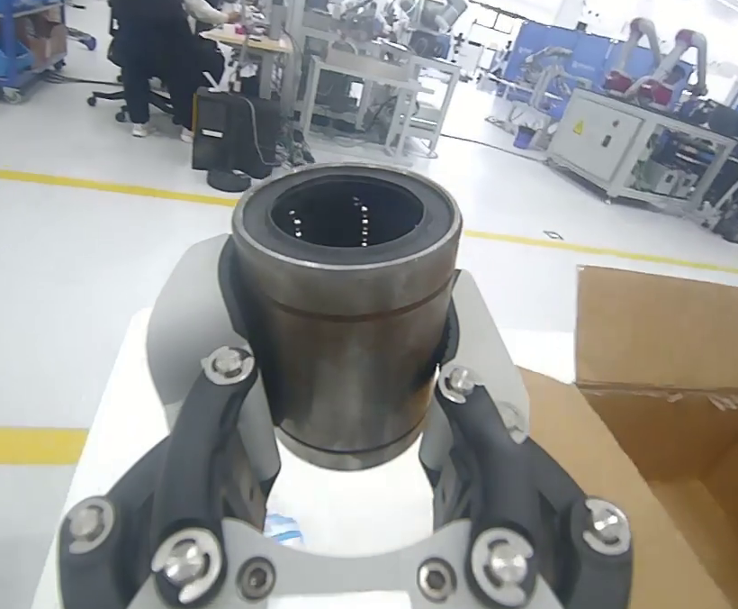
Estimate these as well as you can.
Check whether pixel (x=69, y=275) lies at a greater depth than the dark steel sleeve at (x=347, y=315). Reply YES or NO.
YES

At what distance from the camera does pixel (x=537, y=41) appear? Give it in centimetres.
It's 566.4 cm away.

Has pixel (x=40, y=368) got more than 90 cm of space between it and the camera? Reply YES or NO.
YES

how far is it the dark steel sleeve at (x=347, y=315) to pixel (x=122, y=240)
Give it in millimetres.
I get 1988 mm.

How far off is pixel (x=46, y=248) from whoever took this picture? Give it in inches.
It's about 62.6 in away.

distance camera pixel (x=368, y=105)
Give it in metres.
I'd say 4.105 m.

